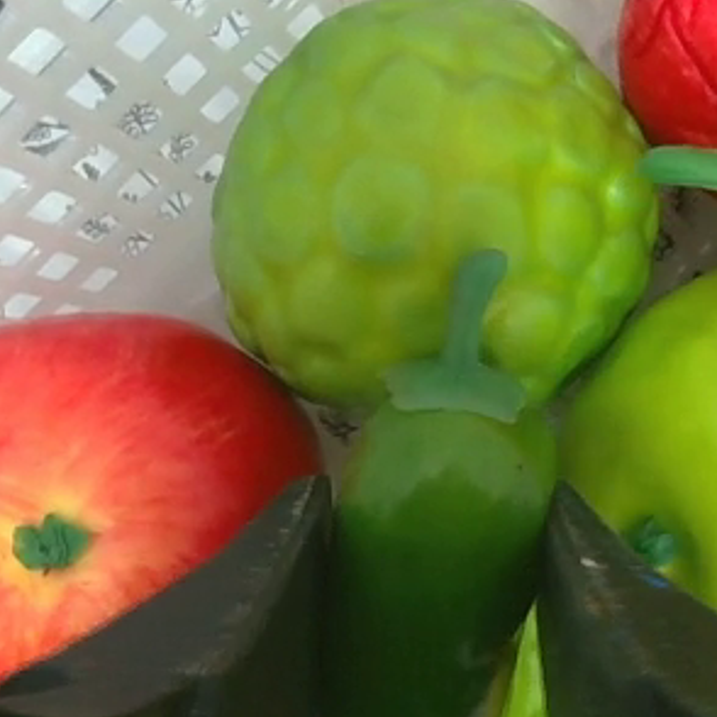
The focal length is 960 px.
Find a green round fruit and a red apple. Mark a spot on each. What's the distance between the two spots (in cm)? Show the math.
Green round fruit: at (435, 128), depth ≈ 12.7 cm
Red apple: at (81, 457), depth ≈ 13.4 cm
Gap in the image plane ≈ 6.7 cm
Depth gap = 13.4 − 12.7 = 0.7 cm
Total distance = √(gap in the image plane² + depth gap²) = √(6.7² + 0.7²) = 6.7 cm
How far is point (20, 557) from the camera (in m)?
0.132
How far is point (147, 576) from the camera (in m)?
0.135
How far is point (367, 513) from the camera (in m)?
0.123
